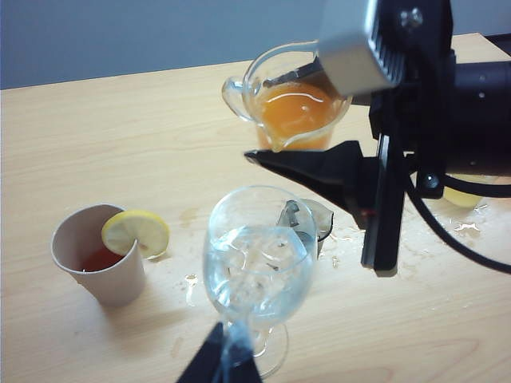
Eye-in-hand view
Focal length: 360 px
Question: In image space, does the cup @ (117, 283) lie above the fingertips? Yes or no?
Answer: Yes

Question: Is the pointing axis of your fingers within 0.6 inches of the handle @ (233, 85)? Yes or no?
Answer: No

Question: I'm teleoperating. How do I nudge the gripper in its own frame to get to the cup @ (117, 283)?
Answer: 0.127 metres to the left, 0.159 metres down and 0.189 metres forward

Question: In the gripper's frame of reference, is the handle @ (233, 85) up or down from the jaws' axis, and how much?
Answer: 0.029 metres up

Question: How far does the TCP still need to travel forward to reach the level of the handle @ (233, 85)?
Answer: 0.159 metres

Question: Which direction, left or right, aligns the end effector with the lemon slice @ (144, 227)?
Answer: Left

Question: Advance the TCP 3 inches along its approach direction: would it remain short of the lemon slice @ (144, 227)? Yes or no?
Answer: Yes

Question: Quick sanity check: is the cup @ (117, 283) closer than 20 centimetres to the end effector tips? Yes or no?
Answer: No

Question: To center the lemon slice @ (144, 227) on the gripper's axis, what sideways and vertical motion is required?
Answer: 0.098 metres to the left and 0.106 metres down

